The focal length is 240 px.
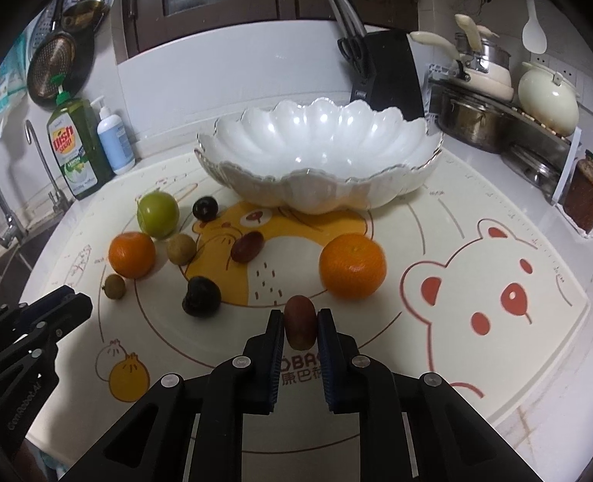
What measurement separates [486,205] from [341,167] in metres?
0.204

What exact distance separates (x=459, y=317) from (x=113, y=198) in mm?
496

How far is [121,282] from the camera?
16.9 cm

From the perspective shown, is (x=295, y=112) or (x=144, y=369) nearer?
(x=144, y=369)

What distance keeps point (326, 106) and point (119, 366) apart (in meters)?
0.429

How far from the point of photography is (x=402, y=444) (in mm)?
36

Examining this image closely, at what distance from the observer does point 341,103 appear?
48.9 cm

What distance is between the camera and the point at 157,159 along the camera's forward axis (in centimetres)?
42.4

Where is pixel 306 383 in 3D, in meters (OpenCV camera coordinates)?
(0.006, 0.082, 0.120)

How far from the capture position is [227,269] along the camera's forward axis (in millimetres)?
189

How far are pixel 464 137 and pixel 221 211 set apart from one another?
1.731ft

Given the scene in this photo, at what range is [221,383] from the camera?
0.061 metres

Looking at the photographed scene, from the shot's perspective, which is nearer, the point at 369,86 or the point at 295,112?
the point at 295,112

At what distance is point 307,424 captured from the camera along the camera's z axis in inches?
3.99

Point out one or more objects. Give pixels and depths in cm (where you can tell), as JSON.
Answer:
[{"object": "reddish-brown date", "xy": [300, 322], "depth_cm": 11.4}, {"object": "jar", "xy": [587, 197]}, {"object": "orange", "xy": [352, 266], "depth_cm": 14.3}, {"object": "printed bear baking mat", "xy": [489, 336], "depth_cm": 12.2}, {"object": "white scalloped bowl", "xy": [319, 143], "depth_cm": 34.7}]

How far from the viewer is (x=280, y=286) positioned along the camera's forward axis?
174 mm

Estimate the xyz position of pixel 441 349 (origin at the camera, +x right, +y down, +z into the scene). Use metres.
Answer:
(0.096, 0.070, 0.123)

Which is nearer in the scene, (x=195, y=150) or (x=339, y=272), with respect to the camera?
(x=339, y=272)
